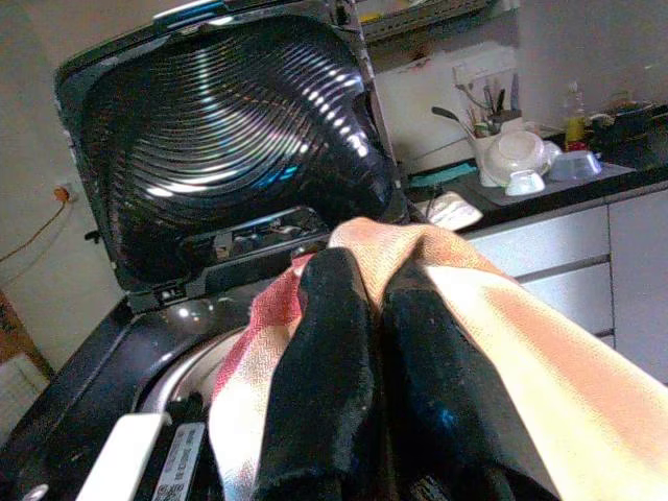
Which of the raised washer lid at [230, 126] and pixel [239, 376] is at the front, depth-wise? pixel [239, 376]
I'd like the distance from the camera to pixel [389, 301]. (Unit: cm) 7.6 cm
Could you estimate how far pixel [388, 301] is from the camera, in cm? 7.6 cm
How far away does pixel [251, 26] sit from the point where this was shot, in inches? 22.7 in
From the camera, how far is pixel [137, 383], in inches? 22.1 in
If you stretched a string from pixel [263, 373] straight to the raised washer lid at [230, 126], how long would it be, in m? 0.563 m
